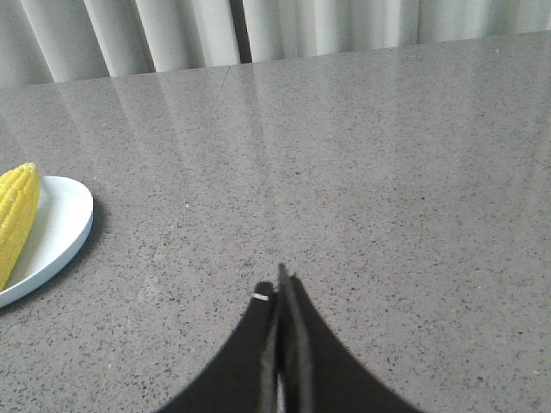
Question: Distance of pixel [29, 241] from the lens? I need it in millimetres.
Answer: 401 mm

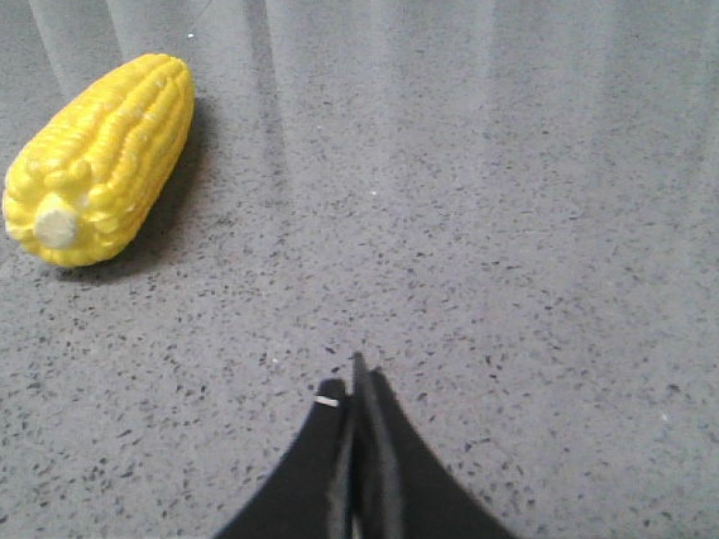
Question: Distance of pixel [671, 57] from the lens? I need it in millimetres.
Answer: 393 mm

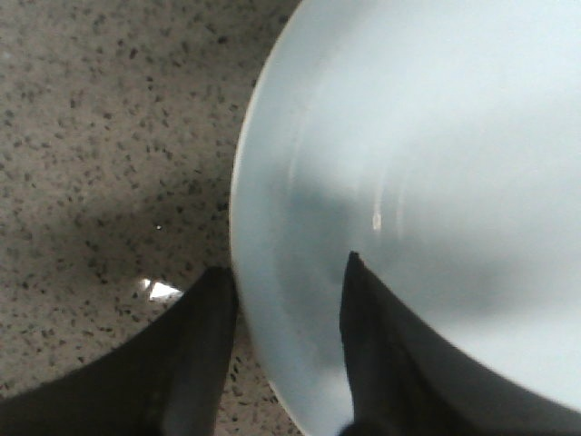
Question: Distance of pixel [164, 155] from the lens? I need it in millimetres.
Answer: 130 mm

